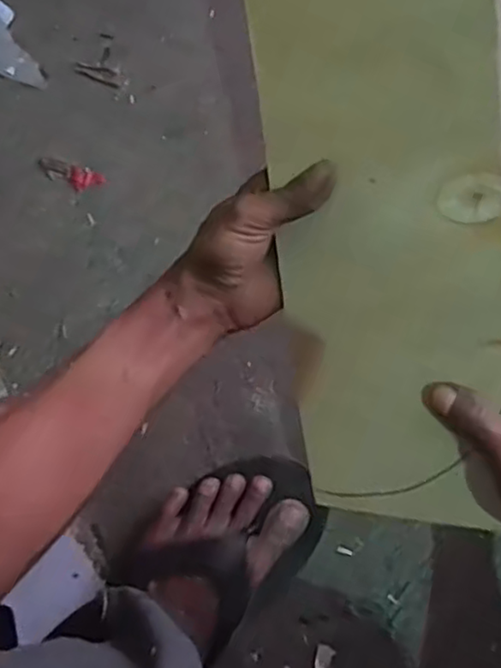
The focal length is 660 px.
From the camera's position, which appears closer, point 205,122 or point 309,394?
point 309,394

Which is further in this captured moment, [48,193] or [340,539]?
[48,193]

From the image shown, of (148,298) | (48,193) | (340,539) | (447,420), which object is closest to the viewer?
(447,420)

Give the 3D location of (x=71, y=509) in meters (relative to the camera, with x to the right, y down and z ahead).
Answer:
(-0.096, 0.094, 0.398)

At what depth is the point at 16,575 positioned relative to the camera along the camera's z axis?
1.279 feet

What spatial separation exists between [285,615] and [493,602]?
0.583ft

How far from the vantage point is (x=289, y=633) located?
58.9 cm

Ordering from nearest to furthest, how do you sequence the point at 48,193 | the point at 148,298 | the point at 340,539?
the point at 148,298
the point at 340,539
the point at 48,193

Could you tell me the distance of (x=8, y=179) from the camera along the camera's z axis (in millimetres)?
654

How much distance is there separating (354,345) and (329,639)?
0.975ft

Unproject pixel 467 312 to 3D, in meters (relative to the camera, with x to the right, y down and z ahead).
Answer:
(0.127, -0.013, 0.370)

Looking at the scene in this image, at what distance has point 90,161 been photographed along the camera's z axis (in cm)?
64.7

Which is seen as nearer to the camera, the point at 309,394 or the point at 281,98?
the point at 281,98

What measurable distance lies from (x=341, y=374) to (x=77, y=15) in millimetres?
473

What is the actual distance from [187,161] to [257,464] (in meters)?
0.285

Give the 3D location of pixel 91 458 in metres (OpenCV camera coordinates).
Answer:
(-0.087, 0.067, 0.400)

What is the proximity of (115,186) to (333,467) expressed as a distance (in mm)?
350

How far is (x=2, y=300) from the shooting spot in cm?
64.3

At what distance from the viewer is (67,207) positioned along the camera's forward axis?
2.118 ft

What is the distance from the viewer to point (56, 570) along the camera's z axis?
1.954ft

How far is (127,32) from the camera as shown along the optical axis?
2.137ft

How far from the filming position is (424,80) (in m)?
0.340

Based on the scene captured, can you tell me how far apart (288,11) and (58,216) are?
13.71 inches
